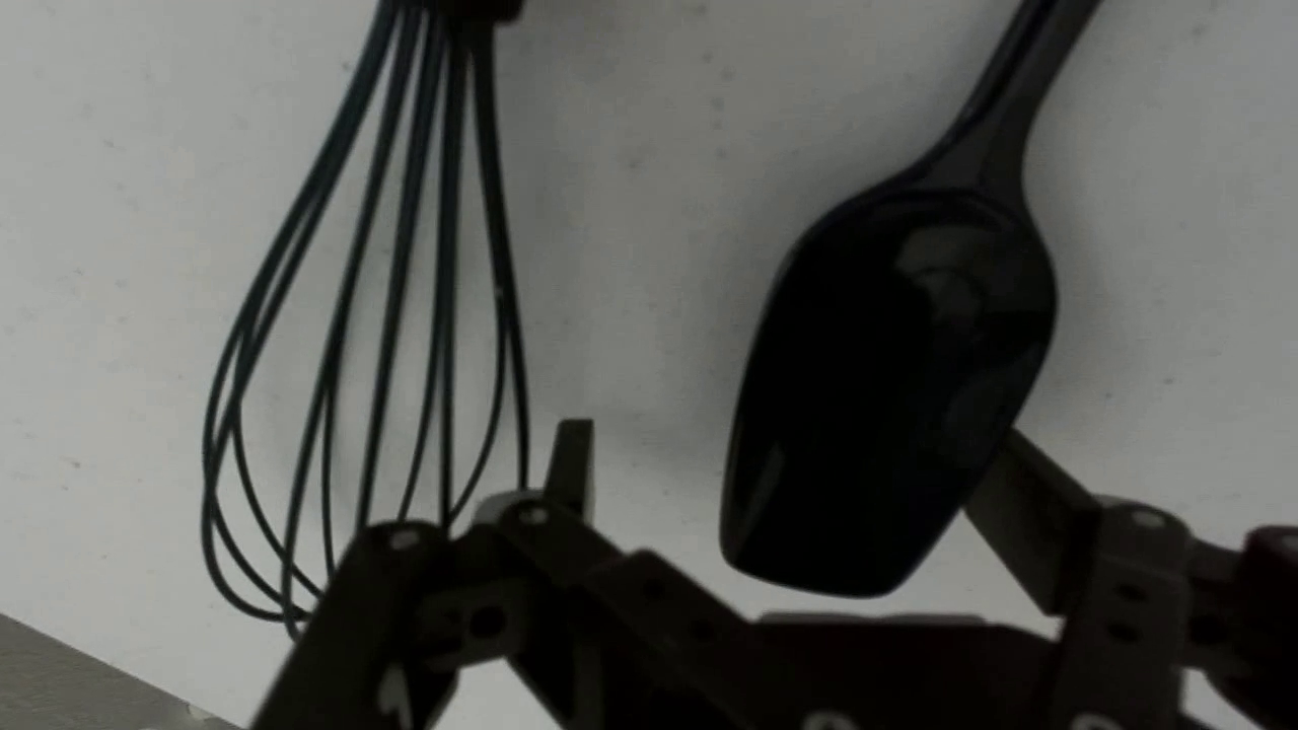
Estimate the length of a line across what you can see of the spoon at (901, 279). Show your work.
Physical size ≈ 4.7 cm
Edges: (797, 242), (1053, 334)
Size in pixels = √((1053 − 797)² + (334 − 242)²) = 272 px
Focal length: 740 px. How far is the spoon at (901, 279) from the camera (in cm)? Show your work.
Distance = focal length × physical size / size in pixels = 740 × 4.7 / 272 = 12.8 cm
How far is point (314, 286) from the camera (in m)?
0.150
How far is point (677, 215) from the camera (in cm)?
13.8
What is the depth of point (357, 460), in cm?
17.7
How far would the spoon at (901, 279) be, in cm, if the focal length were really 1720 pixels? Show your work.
Distance = focal length × physical size / size in pixels = 1720 × 4.7 / 272 = 29.7 cm
